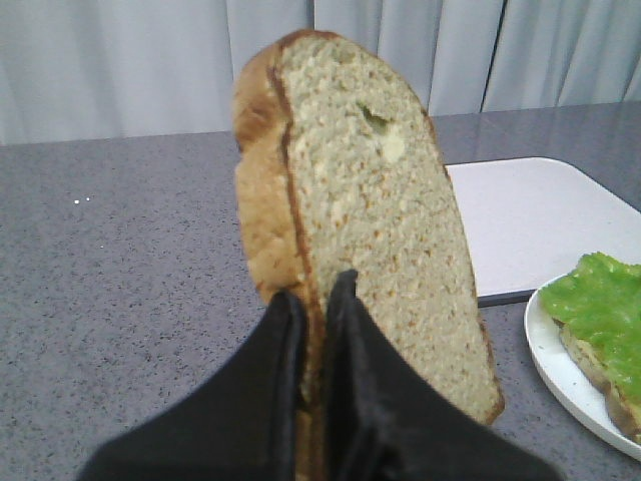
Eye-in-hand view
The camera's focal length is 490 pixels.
point [429, 404]/point [48, 73] closer to camera:
point [429, 404]
range offset point [63, 17] behind point [100, 436] (cm):
30.4
estimated 3D distance, point [32, 56] to point [429, 404] (cm):
70.5
depth to point [576, 191] (cm):
55.9
camera proximity point [584, 93] vs point [32, 56]:
point [32, 56]
est. distance point [576, 191] to point [584, 93] (cm):
36.0
